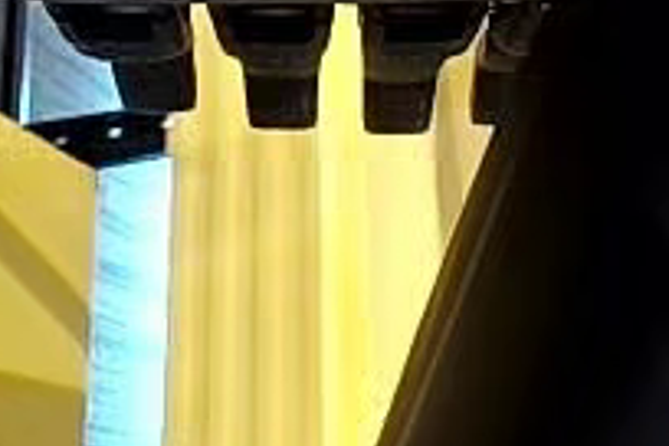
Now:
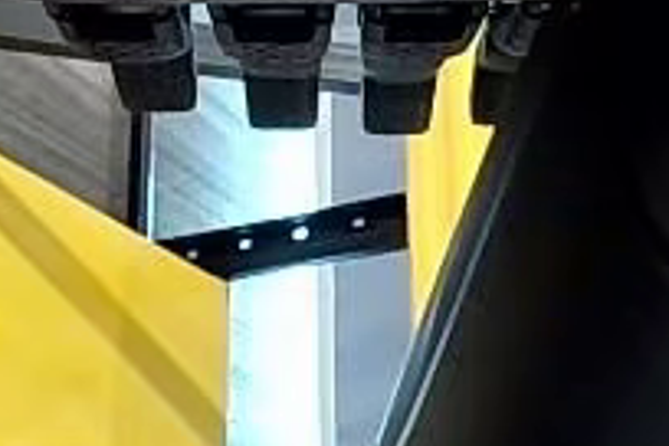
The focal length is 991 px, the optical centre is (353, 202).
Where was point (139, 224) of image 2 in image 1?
[11, 111]
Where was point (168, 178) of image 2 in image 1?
[44, 67]
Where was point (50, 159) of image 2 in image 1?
out of view
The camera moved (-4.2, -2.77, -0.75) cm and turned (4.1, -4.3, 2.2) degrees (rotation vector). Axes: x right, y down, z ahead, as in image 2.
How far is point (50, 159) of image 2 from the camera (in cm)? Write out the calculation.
Match in image 1: out of view, so can't triangulate
Depth by eye: about 96.5 cm
